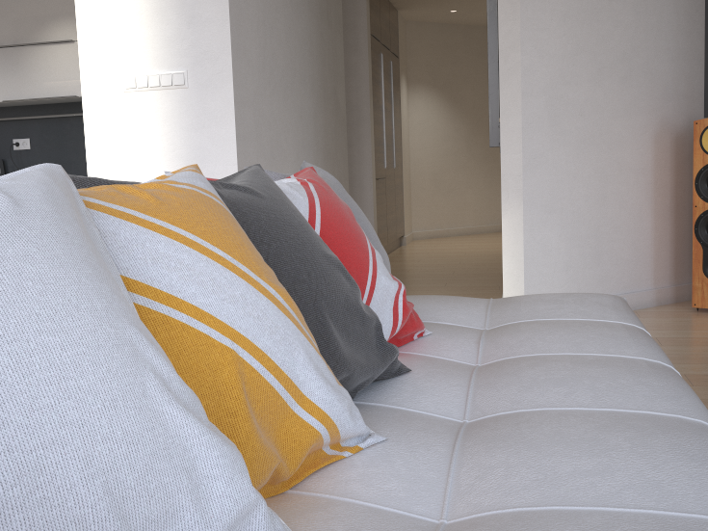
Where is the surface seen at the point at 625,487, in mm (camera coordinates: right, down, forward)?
(323, 264, 1030)

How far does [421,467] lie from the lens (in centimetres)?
114

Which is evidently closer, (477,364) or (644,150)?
(477,364)

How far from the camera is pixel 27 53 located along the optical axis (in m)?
6.24

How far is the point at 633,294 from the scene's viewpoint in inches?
186

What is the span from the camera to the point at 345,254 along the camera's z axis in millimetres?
1725

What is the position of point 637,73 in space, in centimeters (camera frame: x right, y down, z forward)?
(151, -102, 464)

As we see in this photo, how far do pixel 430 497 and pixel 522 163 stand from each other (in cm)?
333

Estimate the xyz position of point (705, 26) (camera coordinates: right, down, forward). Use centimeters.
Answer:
(198, -135, 493)

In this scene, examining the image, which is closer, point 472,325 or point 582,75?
point 472,325

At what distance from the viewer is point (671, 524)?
926 mm

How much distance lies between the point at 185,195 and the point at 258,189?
0.37 meters

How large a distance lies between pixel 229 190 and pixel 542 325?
3.11 ft

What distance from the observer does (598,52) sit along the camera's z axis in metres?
4.46

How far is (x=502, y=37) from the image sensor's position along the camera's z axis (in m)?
4.25

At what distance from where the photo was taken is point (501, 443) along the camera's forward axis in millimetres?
1195

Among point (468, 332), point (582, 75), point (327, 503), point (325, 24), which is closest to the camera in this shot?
point (327, 503)

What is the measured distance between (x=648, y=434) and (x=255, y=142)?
10.4 feet

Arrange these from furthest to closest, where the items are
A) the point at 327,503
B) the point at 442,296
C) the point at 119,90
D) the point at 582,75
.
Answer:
the point at 582,75 > the point at 119,90 > the point at 442,296 > the point at 327,503

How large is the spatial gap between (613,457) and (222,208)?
0.61 m

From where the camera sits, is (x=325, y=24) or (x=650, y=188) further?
(x=325, y=24)

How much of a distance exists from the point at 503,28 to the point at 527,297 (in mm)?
2175

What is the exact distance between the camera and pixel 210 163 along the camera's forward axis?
3.89m
